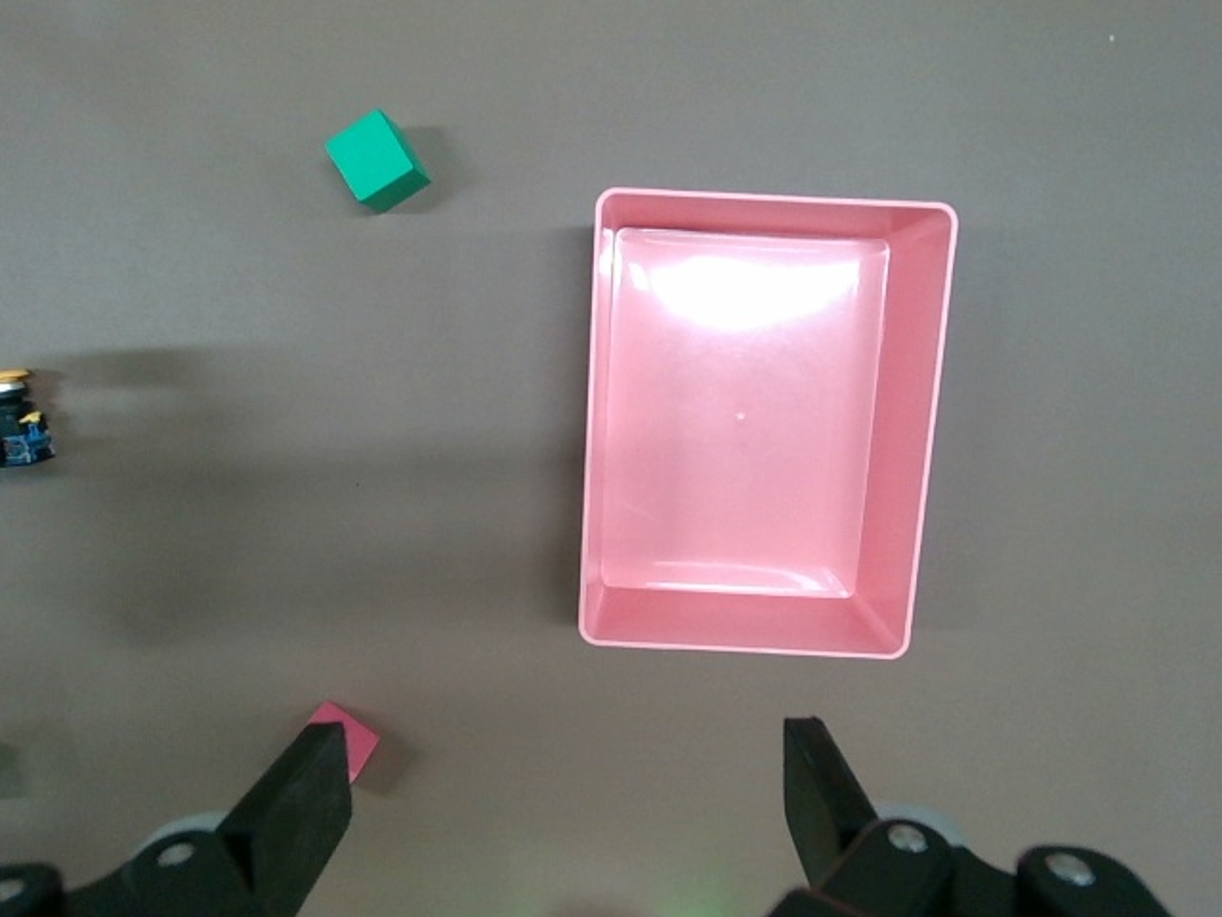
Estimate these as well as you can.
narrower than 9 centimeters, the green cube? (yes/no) Yes
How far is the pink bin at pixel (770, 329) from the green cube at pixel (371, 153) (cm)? 33.2
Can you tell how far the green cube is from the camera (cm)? 53.6
